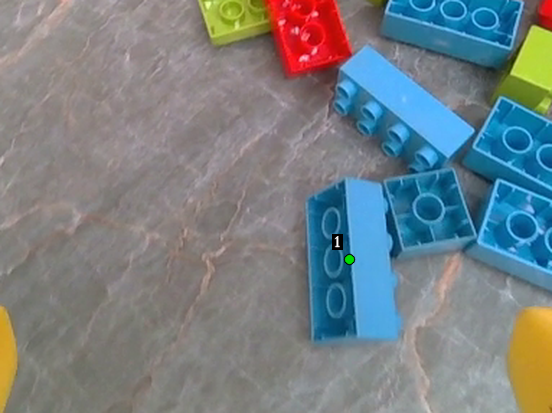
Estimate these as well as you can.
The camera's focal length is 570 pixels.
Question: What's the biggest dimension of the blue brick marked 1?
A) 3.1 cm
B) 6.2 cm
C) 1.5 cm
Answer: B

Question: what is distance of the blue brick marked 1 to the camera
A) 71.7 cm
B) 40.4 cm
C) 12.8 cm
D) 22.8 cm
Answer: D

